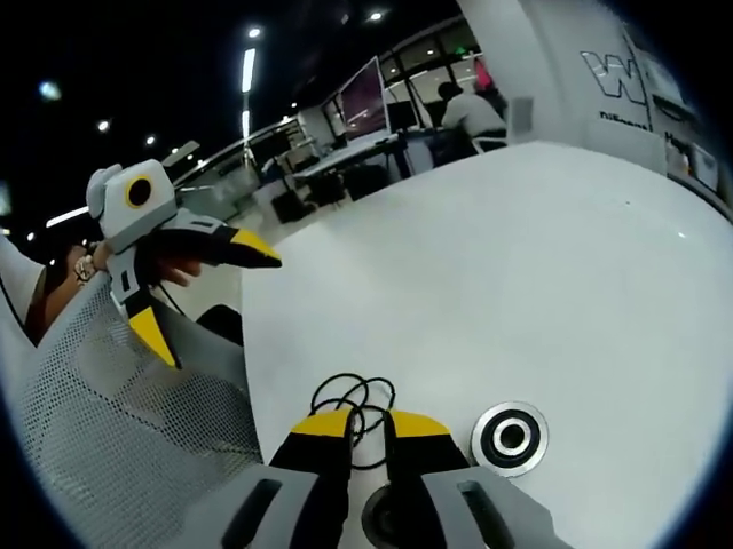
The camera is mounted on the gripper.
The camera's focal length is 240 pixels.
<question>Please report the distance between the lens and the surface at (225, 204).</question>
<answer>I'd estimate 162.5 in.</answer>
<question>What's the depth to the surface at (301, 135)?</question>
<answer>The depth is 167.2 in.</answer>
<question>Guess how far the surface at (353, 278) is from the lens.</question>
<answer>I'd say 10.8 in.</answer>
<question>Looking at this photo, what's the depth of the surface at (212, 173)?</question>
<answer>It's about 148.2 in away.</answer>
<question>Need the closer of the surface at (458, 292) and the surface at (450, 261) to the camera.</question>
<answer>Going with the surface at (458, 292).</answer>
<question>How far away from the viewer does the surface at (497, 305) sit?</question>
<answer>Its depth is about 7.0 in.</answer>
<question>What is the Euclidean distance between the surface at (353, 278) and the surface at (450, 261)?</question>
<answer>Straight line: 4.3 in.</answer>
